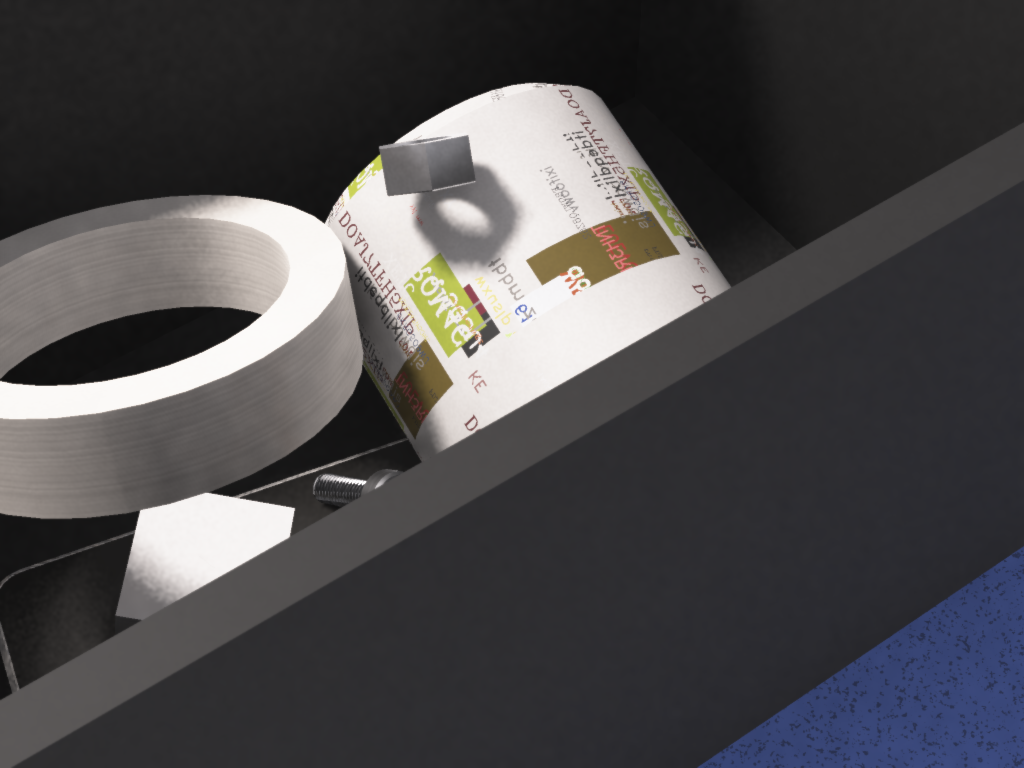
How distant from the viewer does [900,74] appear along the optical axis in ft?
1.459

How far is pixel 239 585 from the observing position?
26.4cm

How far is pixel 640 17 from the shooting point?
53.8 cm

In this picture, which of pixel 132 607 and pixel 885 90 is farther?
pixel 885 90

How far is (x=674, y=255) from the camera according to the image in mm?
401

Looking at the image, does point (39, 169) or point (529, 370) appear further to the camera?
point (39, 169)

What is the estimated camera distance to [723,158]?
53.6 cm

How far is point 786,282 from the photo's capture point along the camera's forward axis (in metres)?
0.299

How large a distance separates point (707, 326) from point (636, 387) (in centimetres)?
1.7

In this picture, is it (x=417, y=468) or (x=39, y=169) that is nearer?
(x=417, y=468)

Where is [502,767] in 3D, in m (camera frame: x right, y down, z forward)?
(-0.002, 0.076, 0.355)

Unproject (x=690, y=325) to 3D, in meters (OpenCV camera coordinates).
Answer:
(0.029, -0.010, 0.294)

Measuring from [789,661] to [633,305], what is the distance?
0.095m

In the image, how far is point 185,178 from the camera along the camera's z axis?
469mm

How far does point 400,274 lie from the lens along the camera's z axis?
1.314 feet

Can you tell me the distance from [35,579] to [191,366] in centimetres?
11.7

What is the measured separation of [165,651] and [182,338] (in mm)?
258
